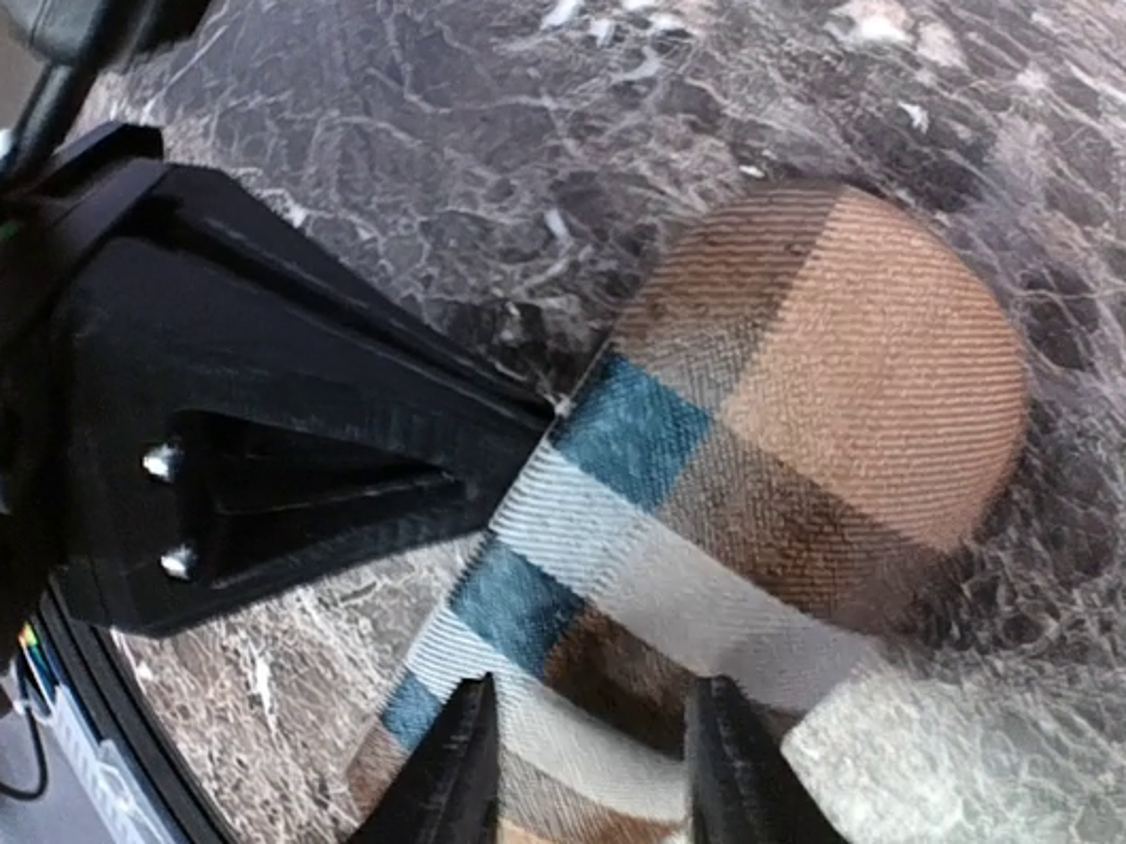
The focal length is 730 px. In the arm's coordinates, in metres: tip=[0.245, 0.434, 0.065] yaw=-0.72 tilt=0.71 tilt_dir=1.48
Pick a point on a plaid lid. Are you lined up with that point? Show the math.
Plaid lid: pixel (825, 402)
Going straight down, the gripper lands at: (610, 697)
Offset right in the image: about 0.030 m
Offset up in the image: about 0.043 m
Image right, in the arm's axes = (cos(yaw), sin(yaw)) = (cos(-0.72), sin(-0.72)) = (0.752, -0.659)
Image up, in the arm's axes = (-sin(yaw), cos(yaw)) = (0.659, 0.752)
Move = offset right * image right + offset up * image up = 0.030 * (0.752, -0.659) + 0.043 * (0.659, 0.752) = (0.051, 0.013) m
New position = tip + move = (0.245, 0.434) + (0.051, 0.013) = (0.296, 0.447) m
Length of the move = sqrt(0.051^2 + 0.013^2) = 0.053 m
Lined up (within 0.02 m)? 0.053 >= 0.02, so no
